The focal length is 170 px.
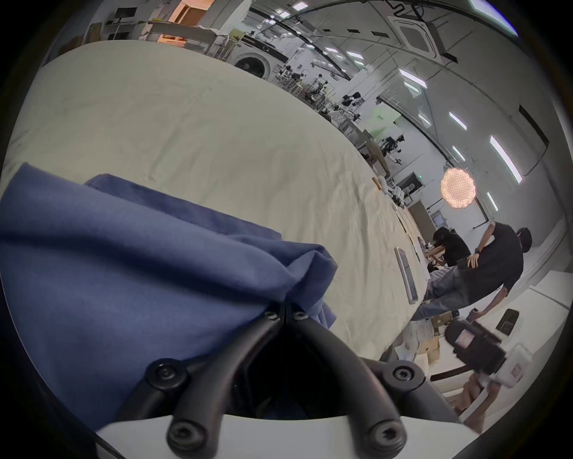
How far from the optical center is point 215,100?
0.215 meters

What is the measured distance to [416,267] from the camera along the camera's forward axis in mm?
491

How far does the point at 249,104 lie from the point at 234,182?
10.25 inches

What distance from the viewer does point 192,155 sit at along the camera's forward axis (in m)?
0.137

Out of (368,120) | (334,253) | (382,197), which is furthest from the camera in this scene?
(368,120)

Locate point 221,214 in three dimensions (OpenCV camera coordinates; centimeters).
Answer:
(-4.8, -1.2, 11.8)

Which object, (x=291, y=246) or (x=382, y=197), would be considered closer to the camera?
(x=291, y=246)

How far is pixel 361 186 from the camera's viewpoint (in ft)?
1.547

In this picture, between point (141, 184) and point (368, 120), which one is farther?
point (368, 120)

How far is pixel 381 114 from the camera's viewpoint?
4.103 metres

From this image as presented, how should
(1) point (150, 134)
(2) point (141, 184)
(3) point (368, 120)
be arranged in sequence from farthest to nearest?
1. (3) point (368, 120)
2. (1) point (150, 134)
3. (2) point (141, 184)

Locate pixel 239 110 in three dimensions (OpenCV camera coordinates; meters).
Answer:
(-0.085, -0.214, 0.247)

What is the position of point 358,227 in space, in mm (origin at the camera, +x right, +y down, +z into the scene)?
(131, -4, 292)

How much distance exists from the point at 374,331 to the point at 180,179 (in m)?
0.283

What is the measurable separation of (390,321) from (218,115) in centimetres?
42.2

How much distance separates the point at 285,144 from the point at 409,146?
16.728 ft

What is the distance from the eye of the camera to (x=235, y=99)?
0.864 feet

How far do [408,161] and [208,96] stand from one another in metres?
5.099

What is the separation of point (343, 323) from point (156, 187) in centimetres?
21.5

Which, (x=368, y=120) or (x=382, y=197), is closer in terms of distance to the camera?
(x=382, y=197)

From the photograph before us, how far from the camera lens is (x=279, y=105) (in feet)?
1.375

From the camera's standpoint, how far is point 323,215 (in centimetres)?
23.0

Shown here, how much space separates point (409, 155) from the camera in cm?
353.5
